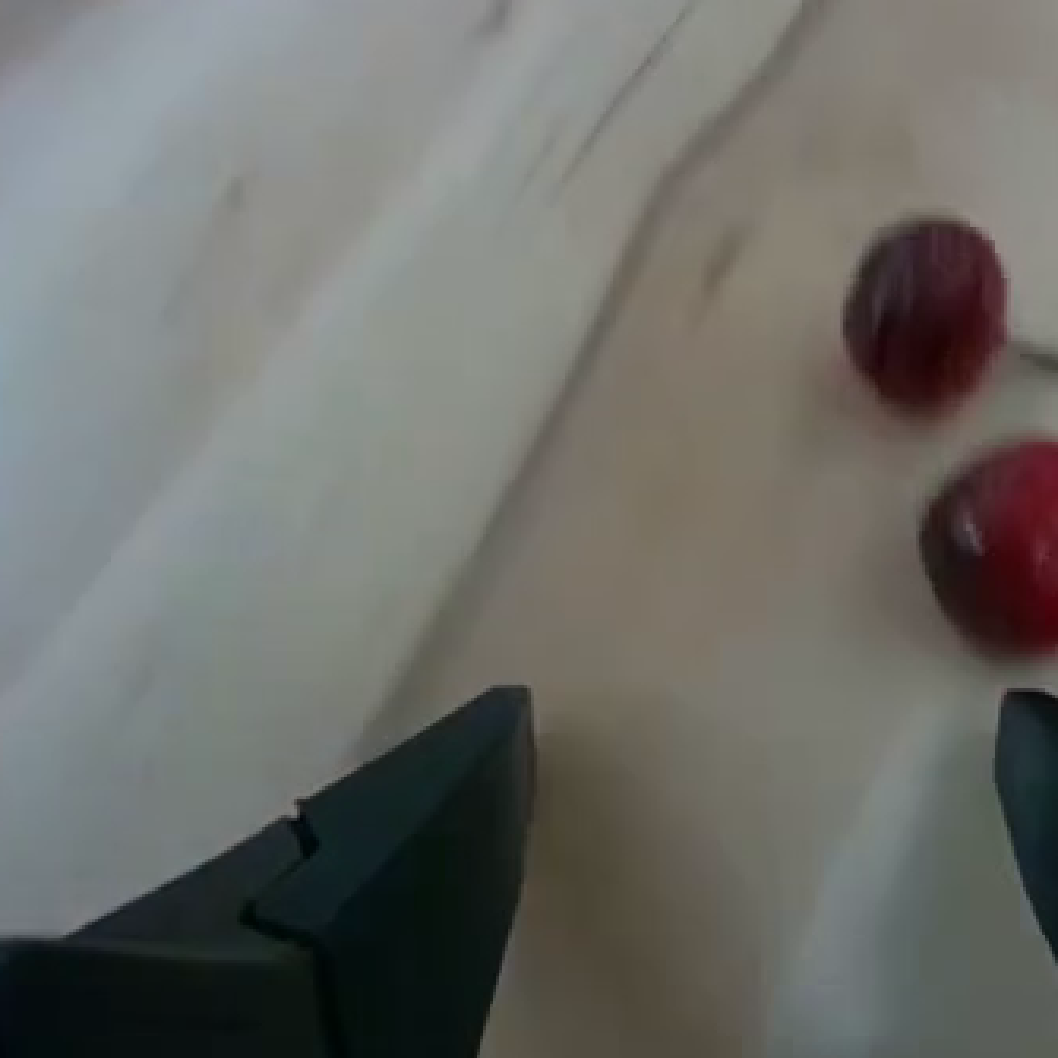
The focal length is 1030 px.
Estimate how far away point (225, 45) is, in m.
0.14
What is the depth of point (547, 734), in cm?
11.3
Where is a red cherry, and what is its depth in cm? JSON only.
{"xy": [1027, 516], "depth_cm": 10.5}
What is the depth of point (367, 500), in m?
0.12
